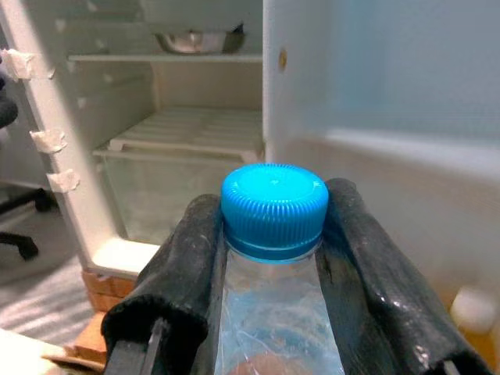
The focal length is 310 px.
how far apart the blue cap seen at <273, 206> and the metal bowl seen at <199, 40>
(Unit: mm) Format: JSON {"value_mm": 458}
